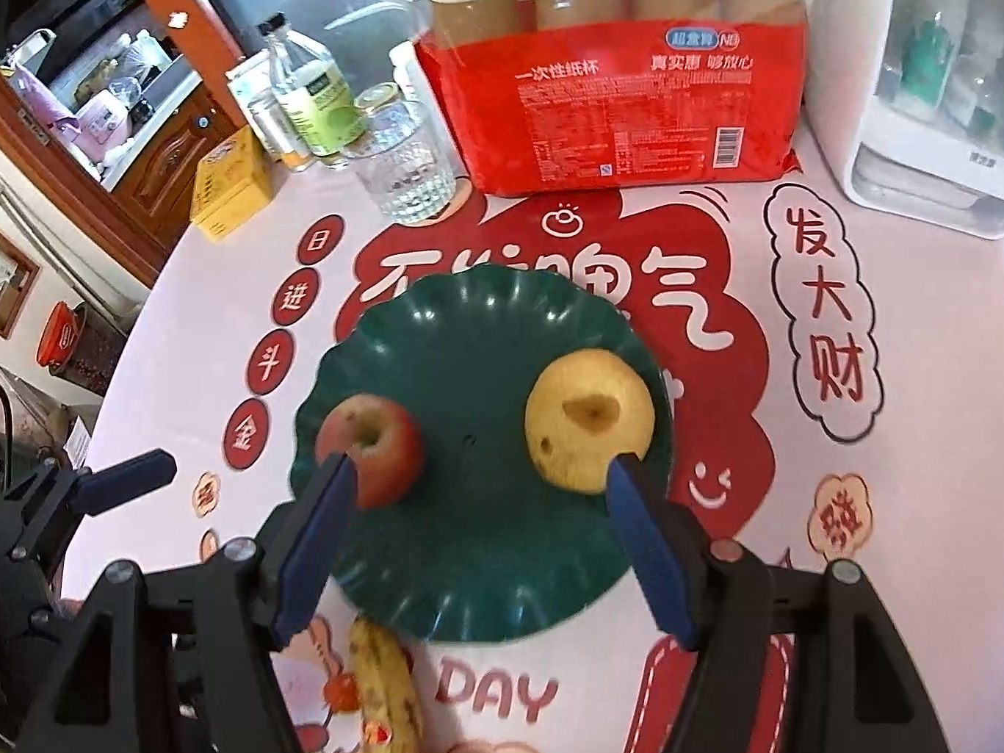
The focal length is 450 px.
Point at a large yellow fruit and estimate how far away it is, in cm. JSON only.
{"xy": [587, 411], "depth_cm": 21.1}
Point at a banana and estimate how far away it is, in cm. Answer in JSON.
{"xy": [391, 718], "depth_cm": 17.5}
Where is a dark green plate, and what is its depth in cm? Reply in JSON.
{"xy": [485, 553], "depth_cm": 23.8}
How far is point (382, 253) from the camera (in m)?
0.385
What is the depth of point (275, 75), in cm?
38.0
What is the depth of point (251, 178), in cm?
45.7
